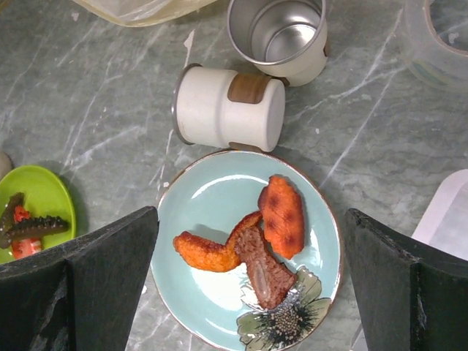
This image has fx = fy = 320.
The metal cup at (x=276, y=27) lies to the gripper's right.
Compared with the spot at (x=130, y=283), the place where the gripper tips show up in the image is higher.
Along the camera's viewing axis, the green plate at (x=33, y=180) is 412 mm out.
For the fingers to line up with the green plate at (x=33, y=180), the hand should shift 295 mm to the left.
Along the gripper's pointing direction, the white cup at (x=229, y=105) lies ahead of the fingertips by 132 mm.
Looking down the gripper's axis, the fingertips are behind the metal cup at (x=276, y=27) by 222 mm.
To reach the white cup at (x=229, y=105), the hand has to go left.
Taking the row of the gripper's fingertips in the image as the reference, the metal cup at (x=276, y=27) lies above it.
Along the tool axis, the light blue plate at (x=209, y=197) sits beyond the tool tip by 112 mm.
